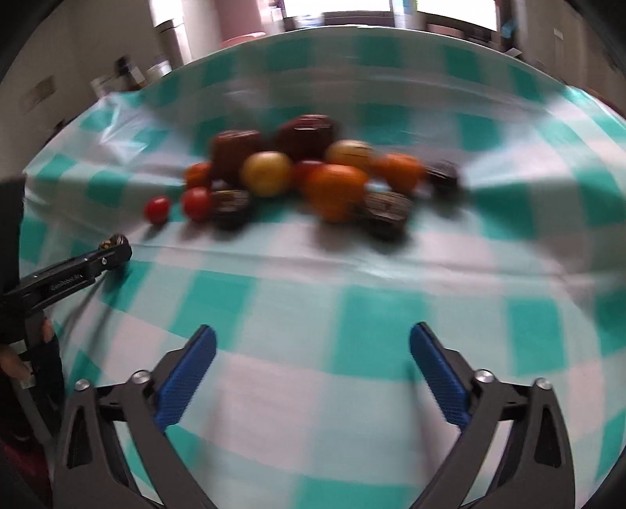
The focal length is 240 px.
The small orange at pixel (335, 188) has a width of 4.1 cm.
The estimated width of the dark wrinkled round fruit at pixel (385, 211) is 3.1 cm.
